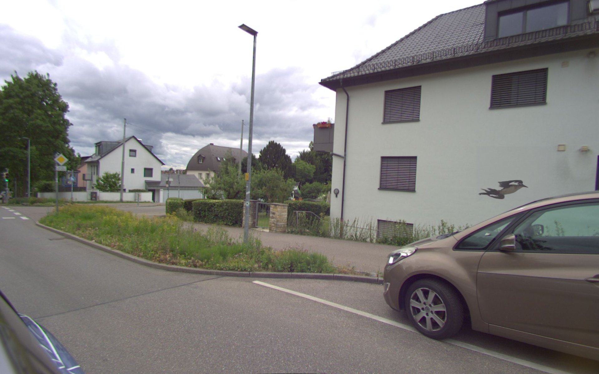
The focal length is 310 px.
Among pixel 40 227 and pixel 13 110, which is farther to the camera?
pixel 13 110

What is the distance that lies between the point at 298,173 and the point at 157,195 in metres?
29.7

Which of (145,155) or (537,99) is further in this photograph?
(145,155)

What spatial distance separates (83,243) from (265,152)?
177 feet

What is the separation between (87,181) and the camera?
1998 inches

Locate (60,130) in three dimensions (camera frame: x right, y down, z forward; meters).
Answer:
(-25.51, -5.90, 33.86)

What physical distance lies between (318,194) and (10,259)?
126 feet

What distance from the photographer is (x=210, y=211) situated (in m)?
15.8

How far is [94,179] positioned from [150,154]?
27.7 ft

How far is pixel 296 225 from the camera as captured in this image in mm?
14595

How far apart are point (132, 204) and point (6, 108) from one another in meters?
14.6

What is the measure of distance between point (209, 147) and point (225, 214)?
51.3m

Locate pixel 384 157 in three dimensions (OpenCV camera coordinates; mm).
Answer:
(3849, -1190, 13315)

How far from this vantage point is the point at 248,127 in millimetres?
8914

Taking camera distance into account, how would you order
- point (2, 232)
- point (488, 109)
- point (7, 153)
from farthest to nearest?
point (7, 153), point (2, 232), point (488, 109)

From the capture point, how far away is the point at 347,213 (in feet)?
47.3

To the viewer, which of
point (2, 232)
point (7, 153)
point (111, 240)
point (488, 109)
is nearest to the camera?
point (111, 240)

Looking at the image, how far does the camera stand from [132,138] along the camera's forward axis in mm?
43519

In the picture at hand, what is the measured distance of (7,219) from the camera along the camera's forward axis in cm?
1722

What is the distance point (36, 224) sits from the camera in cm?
1495

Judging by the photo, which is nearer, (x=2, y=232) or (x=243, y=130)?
(x=2, y=232)

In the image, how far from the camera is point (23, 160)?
31.1 metres

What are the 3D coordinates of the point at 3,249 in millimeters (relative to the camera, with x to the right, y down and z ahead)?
(-8172, 1741, 8722)
